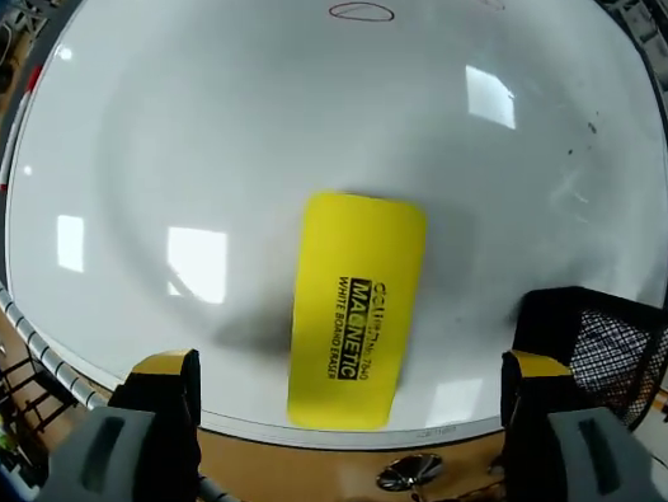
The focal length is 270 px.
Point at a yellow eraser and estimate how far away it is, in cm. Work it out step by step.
Pixel: (362, 243)
Endpoints: (294, 306), (411, 322)
Size in pixels = √((411 − 294)² + (322 − 306)²) = 118 px
Physical size ≈ 4.8 cm
Depth = focal length × physical size ÷ size in pixels = 270 × 4.8 ÷ 118 = 11.0 cm
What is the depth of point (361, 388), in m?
0.105
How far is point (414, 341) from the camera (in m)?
0.135
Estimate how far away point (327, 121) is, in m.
0.124
